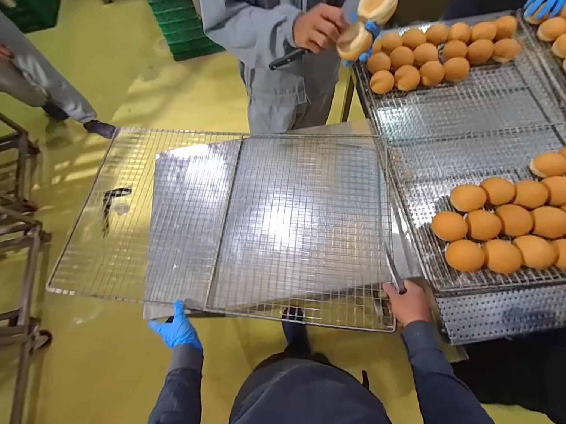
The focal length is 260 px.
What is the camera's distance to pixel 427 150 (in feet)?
2.563

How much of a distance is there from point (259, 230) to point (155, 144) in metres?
0.961

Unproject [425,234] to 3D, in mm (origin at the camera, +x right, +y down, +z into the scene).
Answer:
(367, 58, 662)

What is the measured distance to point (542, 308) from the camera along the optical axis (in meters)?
0.591

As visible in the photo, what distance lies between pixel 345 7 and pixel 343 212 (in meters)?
0.556

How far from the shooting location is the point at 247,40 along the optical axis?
653mm

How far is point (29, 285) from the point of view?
144.4cm

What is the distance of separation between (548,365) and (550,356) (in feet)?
0.087

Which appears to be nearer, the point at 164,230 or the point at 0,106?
the point at 164,230

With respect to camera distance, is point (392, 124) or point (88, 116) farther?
point (88, 116)

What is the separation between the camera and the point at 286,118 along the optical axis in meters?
0.975

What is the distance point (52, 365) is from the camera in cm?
140.5

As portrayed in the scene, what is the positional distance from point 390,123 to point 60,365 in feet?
6.699

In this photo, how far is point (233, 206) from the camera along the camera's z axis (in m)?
0.744

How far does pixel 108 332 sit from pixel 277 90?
169.6 centimetres

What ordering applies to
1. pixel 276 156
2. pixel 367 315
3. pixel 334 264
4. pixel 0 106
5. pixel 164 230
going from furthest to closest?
1. pixel 0 106
2. pixel 276 156
3. pixel 164 230
4. pixel 334 264
5. pixel 367 315

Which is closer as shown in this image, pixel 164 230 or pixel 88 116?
pixel 164 230

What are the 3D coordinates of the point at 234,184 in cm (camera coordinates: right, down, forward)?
(-14.7, -8.4, 77.4)

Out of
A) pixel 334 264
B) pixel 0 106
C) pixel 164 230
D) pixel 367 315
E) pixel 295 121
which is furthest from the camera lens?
pixel 0 106

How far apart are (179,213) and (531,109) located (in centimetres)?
111.9

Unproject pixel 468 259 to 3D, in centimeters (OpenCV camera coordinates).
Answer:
(42.5, 10.9, 58.9)

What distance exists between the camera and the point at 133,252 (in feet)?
3.640

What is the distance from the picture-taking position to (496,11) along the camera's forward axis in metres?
1.045
